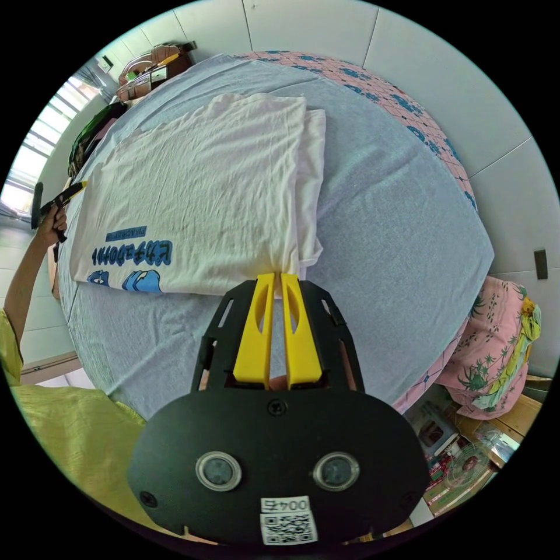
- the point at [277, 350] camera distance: 7.7 inches.
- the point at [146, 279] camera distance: 7.5 inches.
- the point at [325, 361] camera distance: 2.5 inches.
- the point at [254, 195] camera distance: 7.4 inches.
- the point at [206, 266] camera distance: 7.4 inches.
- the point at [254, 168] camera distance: 7.5 inches.
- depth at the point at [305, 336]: 3.0 inches.
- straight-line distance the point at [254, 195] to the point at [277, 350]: 7.9 inches.
